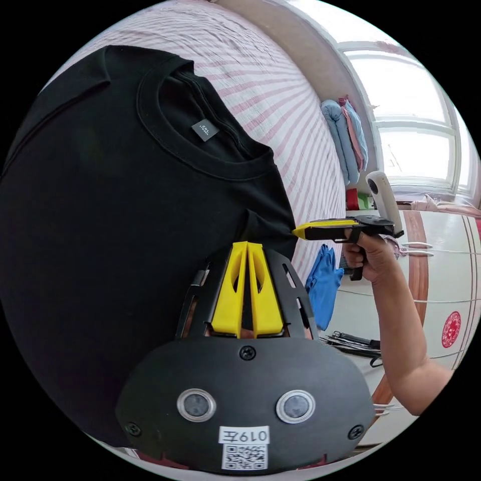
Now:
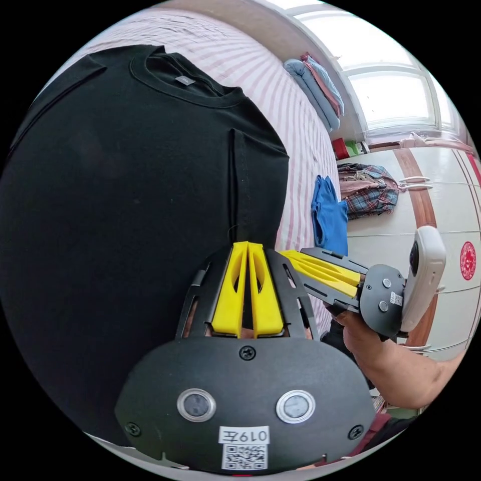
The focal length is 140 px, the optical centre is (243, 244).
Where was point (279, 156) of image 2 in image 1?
[289, 238]
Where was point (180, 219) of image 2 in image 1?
[169, 319]
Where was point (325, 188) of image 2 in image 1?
[326, 261]
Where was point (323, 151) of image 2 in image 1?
[336, 211]
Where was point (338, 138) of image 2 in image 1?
[353, 188]
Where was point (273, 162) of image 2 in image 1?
[281, 247]
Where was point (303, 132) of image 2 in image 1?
[322, 194]
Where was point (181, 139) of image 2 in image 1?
[181, 231]
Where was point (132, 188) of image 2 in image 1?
[121, 290]
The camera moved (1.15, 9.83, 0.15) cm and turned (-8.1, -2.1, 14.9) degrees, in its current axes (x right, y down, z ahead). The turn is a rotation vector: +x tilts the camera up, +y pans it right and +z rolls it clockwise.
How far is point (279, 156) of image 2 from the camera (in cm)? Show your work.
Match in image 1: (289, 238)
Lens distortion: too large to triangulate
Depth by eye ≈ 22.3 cm
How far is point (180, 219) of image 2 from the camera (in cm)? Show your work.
Match in image 1: (169, 319)
Lens distortion: too large to triangulate
Depth by eye ≈ 12.8 cm
